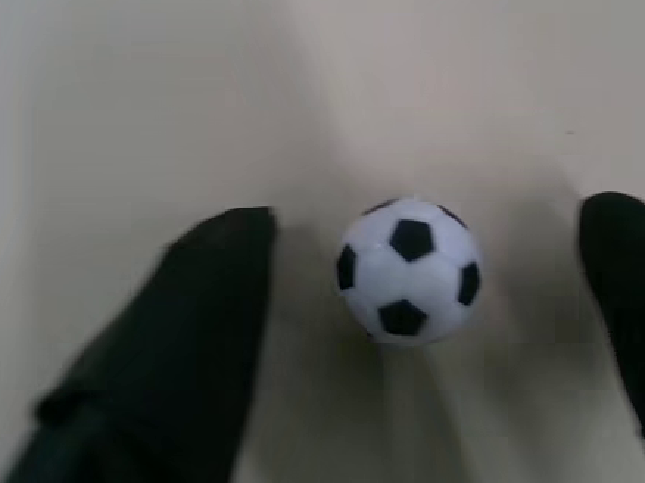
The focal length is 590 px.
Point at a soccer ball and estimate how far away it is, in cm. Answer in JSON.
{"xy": [408, 268], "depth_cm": 8.1}
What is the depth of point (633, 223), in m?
0.084
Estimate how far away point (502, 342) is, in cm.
9.7
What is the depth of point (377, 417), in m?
0.091
